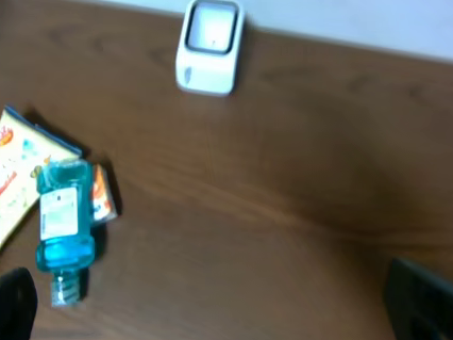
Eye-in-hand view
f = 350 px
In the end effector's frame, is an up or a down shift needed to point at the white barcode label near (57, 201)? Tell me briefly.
It's down in the gripper's frame.
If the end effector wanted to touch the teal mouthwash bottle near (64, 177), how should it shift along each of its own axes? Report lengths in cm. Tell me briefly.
Move 17.4cm to the left, 11.7cm down and 31.4cm forward.
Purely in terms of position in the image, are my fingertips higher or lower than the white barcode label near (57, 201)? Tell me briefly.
The fingertips are lower in the image.
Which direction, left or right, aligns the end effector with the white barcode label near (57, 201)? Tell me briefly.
Left for the white barcode label near (57, 201).
